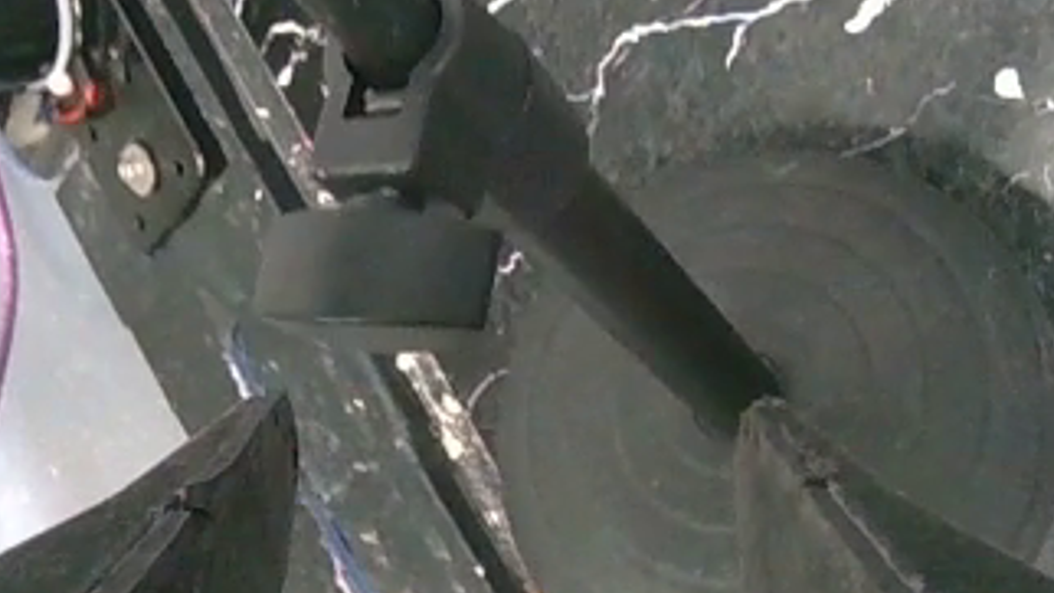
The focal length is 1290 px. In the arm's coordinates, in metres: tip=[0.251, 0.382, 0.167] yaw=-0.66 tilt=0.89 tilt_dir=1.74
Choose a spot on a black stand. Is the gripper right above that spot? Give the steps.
Black stand: at (446, 135)
Going straight down, the gripper lands at: (1021, 187)
Gap right in the image ≈ -0.009 m
Gap up in the image ≈ 0.032 m
Image right, in the arm's axes = (cos(yaw), sin(yaw)) = (cos(-0.66), sin(-0.66)) = (0.790, -0.613)
Image up, in the arm's axes = (-sin(yaw), cos(yaw)) = (0.613, 0.790)
Move = gap right × image right + gap up × image up = -0.009 × (0.790, -0.613) + 0.032 × (0.613, 0.790) = (0.013, 0.031) m
Goal = tip + move = (0.251, 0.382) + (0.013, 0.031) = (0.264, 0.413) m
Distance to move = √(0.013² + 0.031²) = 0.034 m
Lined up (within 0.02 m)? 0.034 ≥ 0.02, so no
